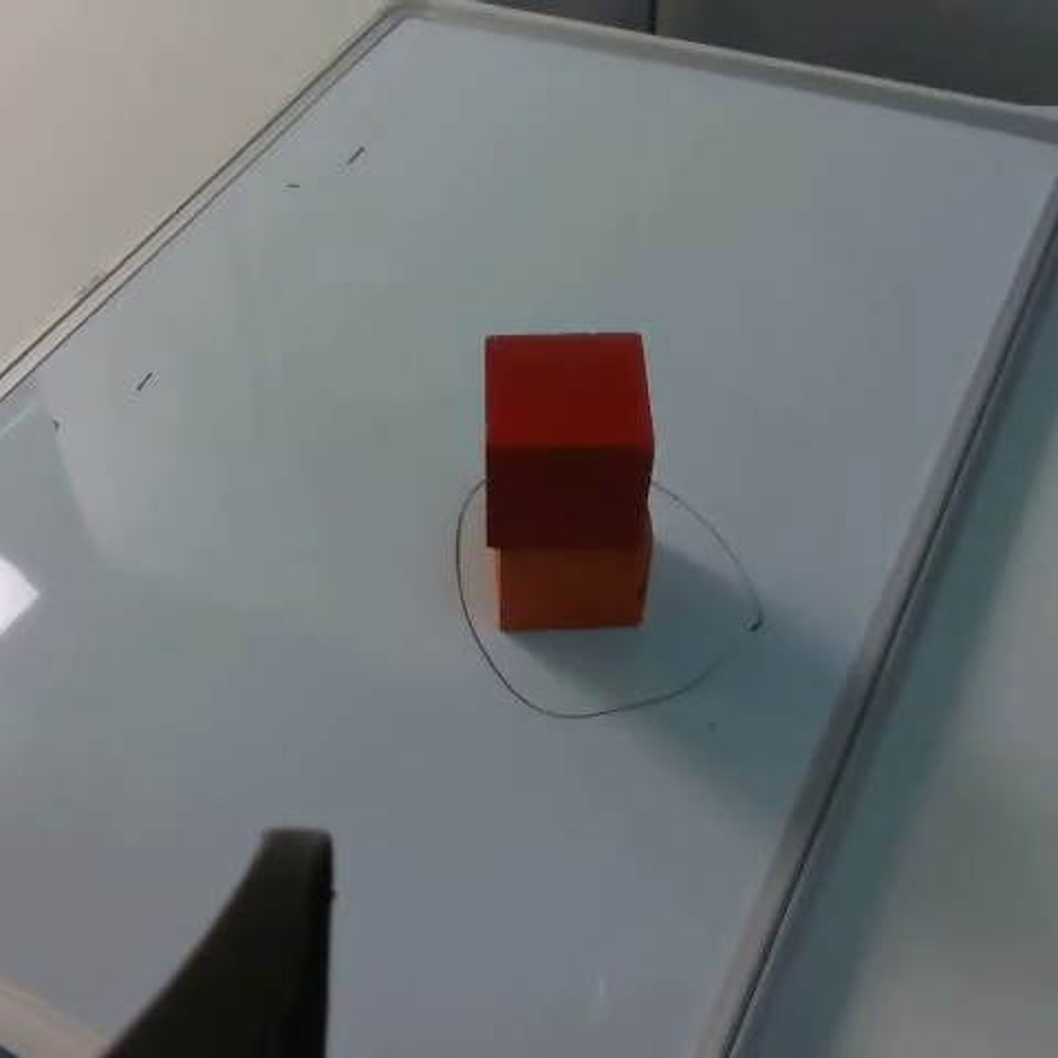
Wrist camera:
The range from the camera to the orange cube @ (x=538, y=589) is 45.4 cm.
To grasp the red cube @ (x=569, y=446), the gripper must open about 5.0 cm.
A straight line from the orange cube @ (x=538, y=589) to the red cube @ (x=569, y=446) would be 6.9 cm long.
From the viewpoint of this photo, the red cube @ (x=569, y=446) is 40.0 cm away.
